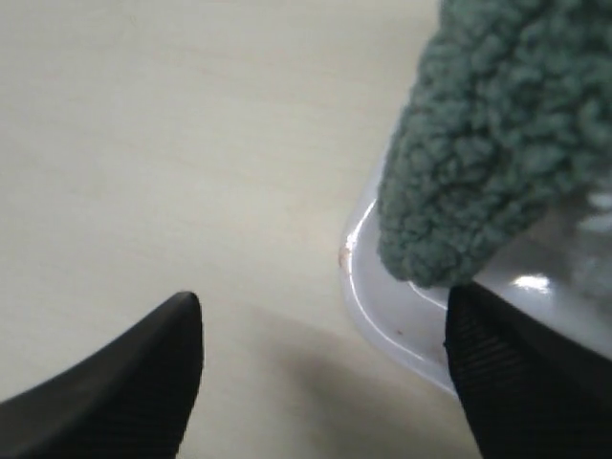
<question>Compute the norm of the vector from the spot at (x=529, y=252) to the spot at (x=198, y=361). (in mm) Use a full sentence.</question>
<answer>The vector from the spot at (x=529, y=252) to the spot at (x=198, y=361) has a length of 98 mm.</answer>
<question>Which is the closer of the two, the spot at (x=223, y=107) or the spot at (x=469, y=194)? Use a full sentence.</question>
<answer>From the camera's viewpoint, the closer of the spot at (x=223, y=107) and the spot at (x=469, y=194) is the spot at (x=469, y=194).</answer>
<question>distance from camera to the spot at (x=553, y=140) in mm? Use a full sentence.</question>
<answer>The distance from the camera to the spot at (x=553, y=140) is 66 mm.</answer>
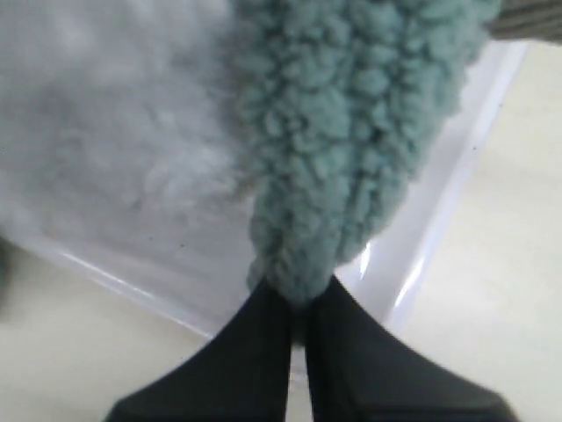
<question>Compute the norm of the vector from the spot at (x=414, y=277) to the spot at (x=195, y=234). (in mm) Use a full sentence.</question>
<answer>The vector from the spot at (x=414, y=277) to the spot at (x=195, y=234) has a length of 87 mm.</answer>
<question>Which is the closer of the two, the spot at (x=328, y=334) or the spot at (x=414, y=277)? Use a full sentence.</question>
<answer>From the camera's viewpoint, the closer of the spot at (x=328, y=334) and the spot at (x=414, y=277) is the spot at (x=328, y=334).</answer>
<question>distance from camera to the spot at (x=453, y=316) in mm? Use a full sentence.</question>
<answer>The distance from the camera to the spot at (x=453, y=316) is 175 mm.</answer>
